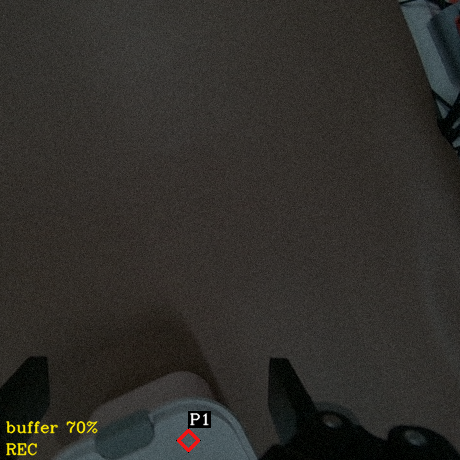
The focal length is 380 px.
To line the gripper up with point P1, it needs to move 2 centimetres to the right.
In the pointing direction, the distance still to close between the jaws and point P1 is 23 centimetres.
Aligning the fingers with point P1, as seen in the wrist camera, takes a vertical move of 18 centimetres down.
